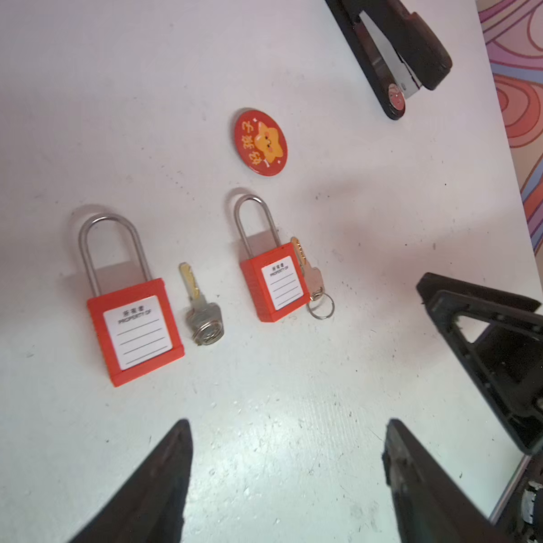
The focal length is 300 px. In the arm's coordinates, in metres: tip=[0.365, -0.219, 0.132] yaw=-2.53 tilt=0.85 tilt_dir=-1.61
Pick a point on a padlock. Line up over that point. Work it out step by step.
Padlock: pixel (133, 317)
Spot straight below the gripper: (177, 383)
Gap right in the image ≈ -0.031 m
Gap up in the image ≈ 0.038 m
Image right, in the arm's axes = (cos(yaw), sin(yaw)) = (cos(-2.53), sin(-2.53)) = (-0.819, -0.574)
Image up, in the arm's axes = (-sin(yaw), cos(yaw)) = (0.574, -0.819)
Move = gap right · image right + gap up · image up = -0.031 · (-0.819, -0.574) + 0.038 · (0.574, -0.819) = (0.047, -0.013) m
Target = tip + move = (0.365, -0.219) + (0.047, -0.013) = (0.412, -0.232) m
Distance to move = √(0.047² + (-0.013)²) = 0.049 m
Lined up to begin with (within 0.02 m)? 0.049 ≥ 0.02, so no
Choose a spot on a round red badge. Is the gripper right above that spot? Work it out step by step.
Round red badge: pixel (259, 140)
Spot straight below the gripper: (177, 383)
Gap right in the image ≈ 0.052 m
Gap up in the image ≈ 0.168 m
Image right, in the arm's axes = (cos(yaw), sin(yaw)) = (cos(-2.53), sin(-2.53)) = (-0.819, -0.574)
Image up, in the arm's axes = (-sin(yaw), cos(yaw)) = (0.574, -0.819)
Move = gap right · image right + gap up · image up = 0.052 · (-0.819, -0.574) + 0.168 · (0.574, -0.819) = (0.054, -0.167) m
Target = tip + move = (0.365, -0.219) + (0.054, -0.167) = (0.419, -0.386) m
Distance to move = √(0.054² + (-0.167)²) = 0.176 m
Lined up (within 0.02 m)? 0.176 ≥ 0.02, so no
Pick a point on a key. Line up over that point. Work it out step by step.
Key: pixel (205, 313)
Spot straight below the gripper: (177, 383)
Gap right in the image ≈ 0.015 m
Gap up in the image ≈ 0.041 m
Image right, in the arm's axes = (cos(yaw), sin(yaw)) = (cos(-2.53), sin(-2.53)) = (-0.819, -0.574)
Image up, in the arm's axes = (-sin(yaw), cos(yaw)) = (0.574, -0.819)
Move = gap right · image right + gap up · image up = 0.015 · (-0.819, -0.574) + 0.041 · (0.574, -0.819) = (0.011, -0.042) m
Target = tip + move = (0.365, -0.219) + (0.011, -0.042) = (0.376, -0.261) m
Distance to move = √(0.011² + (-0.042)²) = 0.043 m
Lined up to begin with (within 0.02 m)? 0.043 ≥ 0.02, so no
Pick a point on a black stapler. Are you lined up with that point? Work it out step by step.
Black stapler: pixel (401, 55)
Spot straight below the gripper: (177, 383)
Gap right in the image ≈ 0.193 m
Gap up in the image ≈ 0.284 m
Image right, in the arm's axes = (cos(yaw), sin(yaw)) = (cos(-2.53), sin(-2.53)) = (-0.819, -0.574)
Image up, in the arm's axes = (-sin(yaw), cos(yaw)) = (0.574, -0.819)
Move = gap right · image right + gap up · image up = 0.193 · (-0.819, -0.574) + 0.284 · (0.574, -0.819) = (0.005, -0.343) m
Target = tip + move = (0.365, -0.219) + (0.005, -0.343) = (0.370, -0.562) m
Distance to move = √(0.005² + (-0.343)²) = 0.343 m
Lined up (within 0.02 m)? 0.343 ≥ 0.02, so no
